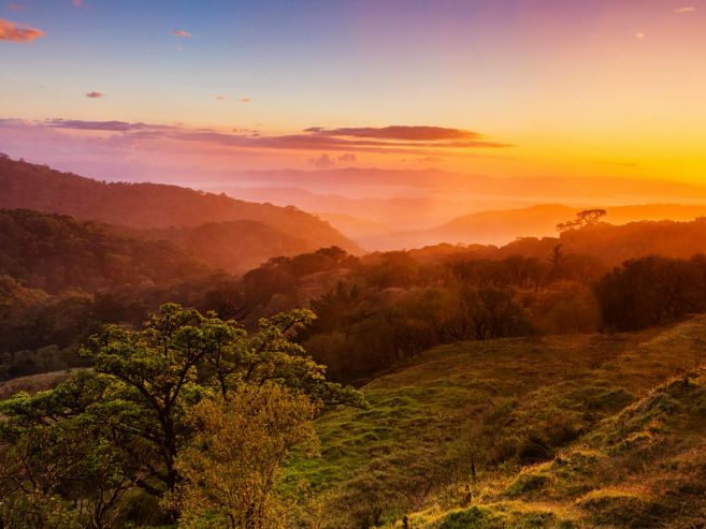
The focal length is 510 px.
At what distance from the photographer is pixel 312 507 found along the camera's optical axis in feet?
71.0

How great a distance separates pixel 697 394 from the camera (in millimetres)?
27936

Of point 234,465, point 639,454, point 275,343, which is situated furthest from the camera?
point 275,343

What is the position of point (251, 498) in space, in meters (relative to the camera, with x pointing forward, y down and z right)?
(19.10, 8.88, -3.82)

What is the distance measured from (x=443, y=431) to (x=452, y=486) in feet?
43.1

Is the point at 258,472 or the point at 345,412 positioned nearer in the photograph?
the point at 258,472

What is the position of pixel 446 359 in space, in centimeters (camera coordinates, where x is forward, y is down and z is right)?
(6784, 1286, 1251)

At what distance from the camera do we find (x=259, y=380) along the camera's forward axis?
33416 millimetres

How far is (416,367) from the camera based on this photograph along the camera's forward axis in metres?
67.6

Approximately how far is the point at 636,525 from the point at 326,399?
23417 millimetres

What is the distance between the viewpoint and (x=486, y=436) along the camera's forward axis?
129 feet

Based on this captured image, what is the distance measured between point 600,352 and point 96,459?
175 ft

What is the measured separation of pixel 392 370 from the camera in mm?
72408

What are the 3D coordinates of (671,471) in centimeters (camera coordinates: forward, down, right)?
(2122, 868, 1328)

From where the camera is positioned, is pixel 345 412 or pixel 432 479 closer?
pixel 432 479

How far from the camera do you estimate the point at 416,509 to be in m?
29.4

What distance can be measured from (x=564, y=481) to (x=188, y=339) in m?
20.7

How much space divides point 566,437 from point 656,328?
42794 mm

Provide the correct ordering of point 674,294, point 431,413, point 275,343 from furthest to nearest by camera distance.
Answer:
point 674,294 > point 431,413 > point 275,343

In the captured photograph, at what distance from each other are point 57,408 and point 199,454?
41.2ft

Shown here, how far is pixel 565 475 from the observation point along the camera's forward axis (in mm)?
24900

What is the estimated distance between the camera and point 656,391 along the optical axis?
3154 centimetres
